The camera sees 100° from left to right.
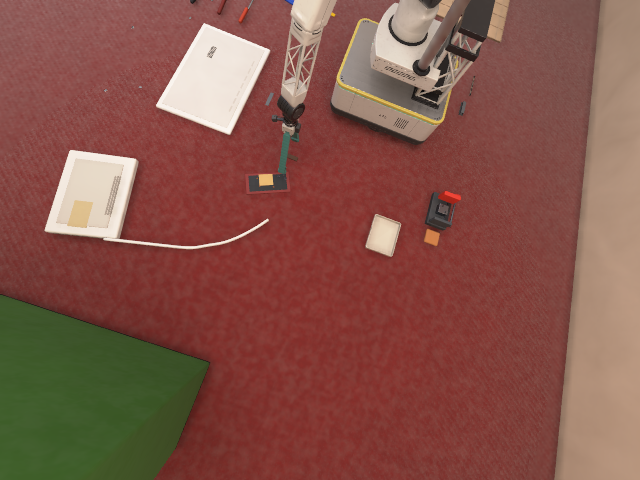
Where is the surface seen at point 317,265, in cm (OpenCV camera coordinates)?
(-1.4, 14.6, 154.5)

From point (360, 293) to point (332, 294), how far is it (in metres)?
0.163

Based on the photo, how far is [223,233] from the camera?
59.42 inches

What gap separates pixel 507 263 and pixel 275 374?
155.8cm

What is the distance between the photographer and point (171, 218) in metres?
1.487

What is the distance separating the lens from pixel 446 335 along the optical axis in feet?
5.135

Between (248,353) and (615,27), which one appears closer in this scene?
(248,353)

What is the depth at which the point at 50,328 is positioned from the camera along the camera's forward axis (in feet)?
3.592

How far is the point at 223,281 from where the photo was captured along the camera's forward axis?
1457 millimetres

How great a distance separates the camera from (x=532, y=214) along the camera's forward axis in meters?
1.819

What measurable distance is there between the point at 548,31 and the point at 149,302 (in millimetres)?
3509

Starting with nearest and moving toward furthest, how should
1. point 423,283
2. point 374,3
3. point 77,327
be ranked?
point 77,327, point 423,283, point 374,3

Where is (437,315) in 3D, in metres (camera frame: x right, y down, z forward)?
(0.689, 0.443, 1.582)

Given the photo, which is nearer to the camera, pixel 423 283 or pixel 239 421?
pixel 239 421

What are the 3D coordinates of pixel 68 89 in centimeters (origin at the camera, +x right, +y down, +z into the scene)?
(-145.1, -86.8, 155.7)

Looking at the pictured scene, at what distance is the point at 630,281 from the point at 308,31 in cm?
202.7

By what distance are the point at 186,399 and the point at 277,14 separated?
2.358 metres

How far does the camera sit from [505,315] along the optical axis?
1.641 metres

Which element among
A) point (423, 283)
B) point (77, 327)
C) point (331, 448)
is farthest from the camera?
point (423, 283)

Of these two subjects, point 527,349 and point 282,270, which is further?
point 527,349

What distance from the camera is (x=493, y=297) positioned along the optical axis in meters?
1.655

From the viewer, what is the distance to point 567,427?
150.8cm

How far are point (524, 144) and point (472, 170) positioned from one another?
1.622 feet
